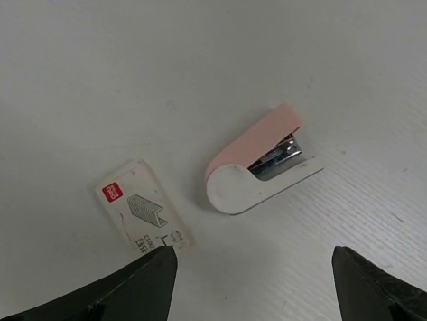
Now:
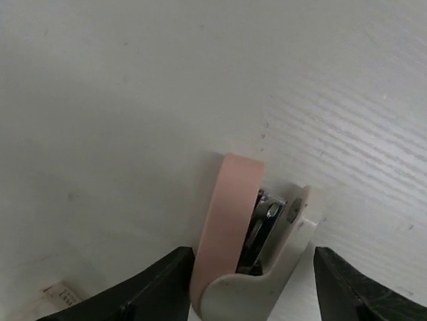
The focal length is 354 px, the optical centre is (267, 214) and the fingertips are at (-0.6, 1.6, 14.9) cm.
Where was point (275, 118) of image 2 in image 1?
[319, 76]
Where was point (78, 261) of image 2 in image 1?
[162, 151]
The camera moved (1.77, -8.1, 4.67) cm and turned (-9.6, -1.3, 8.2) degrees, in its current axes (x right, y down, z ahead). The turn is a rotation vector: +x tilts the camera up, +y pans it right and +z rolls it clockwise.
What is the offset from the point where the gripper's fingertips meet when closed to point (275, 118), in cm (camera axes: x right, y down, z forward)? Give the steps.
Same point in image 1: (319, 76)
Lens distortion: small
With the camera's turn undone = (319, 76) rotated by (9.6, 1.3, -8.2) degrees = (306, -6)
Parallax in y = -6 − 118 = -124 px
Pixels from centre = -6 − 214 = -220 px
Depth = (focal length × move down − pixels from centre × move ahead) / parallax = (354 × (-8.1) − (-220) × 4.67) / (-124) = (-2867.4 − (-1027.4)) / (-124) = -1840 / (-124) = 14.8 cm
Right of the camera = (x − centre x) × depth / focal length = (275 − 267) × 14.8 / 354 = 0.3 cm
Down from the camera = (y − centre y) × depth / focal length = (118 − 214) × 14.8 / 354 = -4.0 cm
Offset = (right, down, depth) − fingertips = (0.3, -4.0, 14.8) − (-0.6, 1.6, 14.9) = (0.9, -5.6, -0.1) cm
If I closed now, would that point be between the fingertips? no
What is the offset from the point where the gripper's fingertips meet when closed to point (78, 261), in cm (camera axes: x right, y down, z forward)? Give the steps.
Same point in image 1: (162, 151)
Lens distortion: small
With the camera's turn undone = (162, 151) rotated by (9.6, 1.3, -8.2) degrees = (154, 104)
Parallax in y = 104 − 261 = -157 px
Pixels from centre = 104 − 214 = -110 px
Depth = (focal length × move down − pixels from centre × move ahead) / parallax = (354 × (-8.1) − (-110) × 4.67) / (-157) = (-2867.4 − (-513.7)) / (-157) = -2353.7 / (-157) = 15.0 cm
Right of the camera = (x − centre x) × depth / focal length = (78 − 267) × 15.0 / 354 = -8.0 cm
Down from the camera = (y − centre y) × depth / focal length = (261 − 214) × 15.0 / 354 = 2.0 cm
Offset = (right, down, depth) − fingertips = (-8.0, 2.0, 15.0) − (-0.6, 1.6, 14.9) = (-7.4, 0.4, 0.1) cm
If I closed now, would that point be between the fingertips? no
